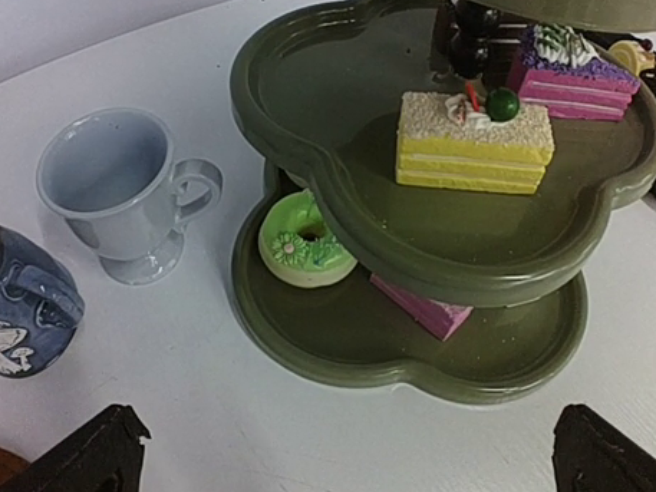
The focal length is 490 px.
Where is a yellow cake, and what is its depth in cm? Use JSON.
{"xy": [474, 139], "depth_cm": 19.2}
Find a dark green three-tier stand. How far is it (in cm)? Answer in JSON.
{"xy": [336, 182], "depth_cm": 20.4}
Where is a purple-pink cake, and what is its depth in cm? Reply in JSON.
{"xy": [570, 75], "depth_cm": 23.0}
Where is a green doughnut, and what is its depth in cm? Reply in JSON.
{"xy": [306, 238], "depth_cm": 32.2}
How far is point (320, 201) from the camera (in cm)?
20.5
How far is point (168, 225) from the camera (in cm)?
29.3
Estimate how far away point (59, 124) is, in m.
0.401
